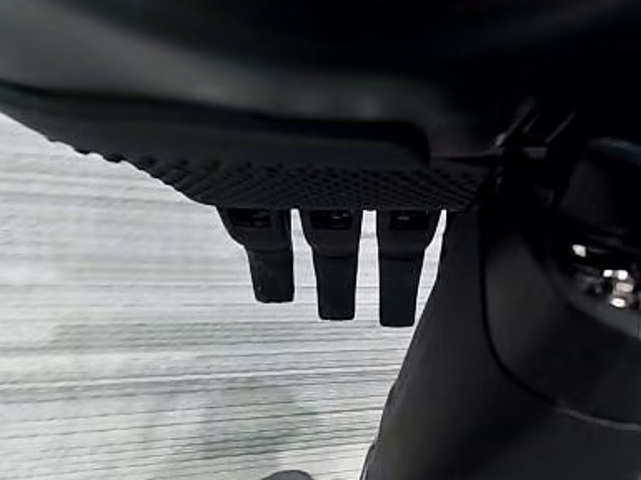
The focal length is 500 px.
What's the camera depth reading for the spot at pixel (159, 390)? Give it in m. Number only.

0.553

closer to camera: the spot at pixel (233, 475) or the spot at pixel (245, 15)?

spot at pixel (245, 15)

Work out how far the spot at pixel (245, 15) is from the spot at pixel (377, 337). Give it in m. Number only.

0.581

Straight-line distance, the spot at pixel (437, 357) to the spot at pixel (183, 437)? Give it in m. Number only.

0.540

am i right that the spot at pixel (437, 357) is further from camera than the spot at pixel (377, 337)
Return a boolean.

false

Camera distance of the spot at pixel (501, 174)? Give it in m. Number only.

0.060

